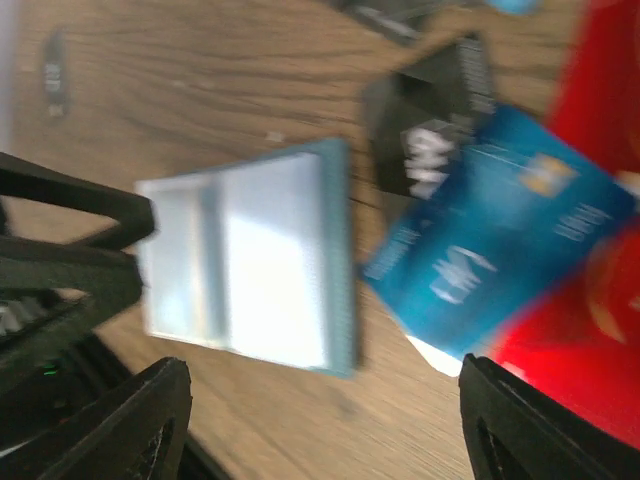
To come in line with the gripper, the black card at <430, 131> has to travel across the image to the left.
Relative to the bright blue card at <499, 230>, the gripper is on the left.
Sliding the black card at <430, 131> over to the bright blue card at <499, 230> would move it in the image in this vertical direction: down.
